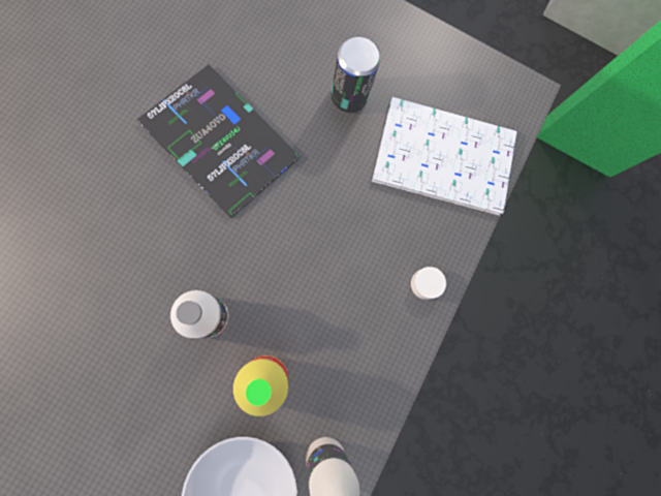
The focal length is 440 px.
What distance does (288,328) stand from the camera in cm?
69.0

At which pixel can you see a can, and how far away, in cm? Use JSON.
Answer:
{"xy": [354, 73], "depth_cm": 65.5}

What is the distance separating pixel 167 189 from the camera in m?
0.715

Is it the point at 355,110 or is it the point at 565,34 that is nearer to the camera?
the point at 355,110

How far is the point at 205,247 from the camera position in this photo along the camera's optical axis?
0.702 metres

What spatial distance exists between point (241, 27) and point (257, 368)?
60.0 centimetres

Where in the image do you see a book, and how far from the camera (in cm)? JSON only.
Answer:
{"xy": [219, 140], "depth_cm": 72.8}

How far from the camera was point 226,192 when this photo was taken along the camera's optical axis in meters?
0.712

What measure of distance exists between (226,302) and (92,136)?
35.5 centimetres

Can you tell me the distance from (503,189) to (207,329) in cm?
54.0

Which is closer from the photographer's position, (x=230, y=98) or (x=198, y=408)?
(x=198, y=408)

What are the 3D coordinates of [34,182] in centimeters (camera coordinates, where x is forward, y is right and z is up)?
(69.7, -47.4, 10.5)

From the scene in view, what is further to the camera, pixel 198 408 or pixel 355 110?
pixel 355 110

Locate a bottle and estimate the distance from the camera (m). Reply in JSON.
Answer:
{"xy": [261, 385], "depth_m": 0.516}

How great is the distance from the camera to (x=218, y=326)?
2.007ft

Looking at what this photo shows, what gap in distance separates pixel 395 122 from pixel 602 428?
1.499 meters

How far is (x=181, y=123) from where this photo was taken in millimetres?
728

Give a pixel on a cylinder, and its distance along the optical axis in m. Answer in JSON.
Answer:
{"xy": [428, 283], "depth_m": 0.698}

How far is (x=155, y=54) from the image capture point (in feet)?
2.489

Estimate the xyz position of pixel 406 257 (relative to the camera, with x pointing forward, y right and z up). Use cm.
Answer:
(73.0, 12.7, -1.6)

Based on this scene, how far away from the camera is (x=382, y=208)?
0.743 m
